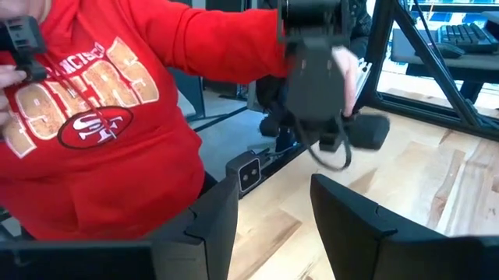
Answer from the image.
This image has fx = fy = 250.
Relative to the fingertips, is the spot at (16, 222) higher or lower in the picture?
lower

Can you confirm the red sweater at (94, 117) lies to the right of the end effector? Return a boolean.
false

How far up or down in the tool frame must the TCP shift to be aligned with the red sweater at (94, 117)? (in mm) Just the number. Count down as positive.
34

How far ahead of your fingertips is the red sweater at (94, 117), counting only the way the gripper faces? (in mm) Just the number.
229

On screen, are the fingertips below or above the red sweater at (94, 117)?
below

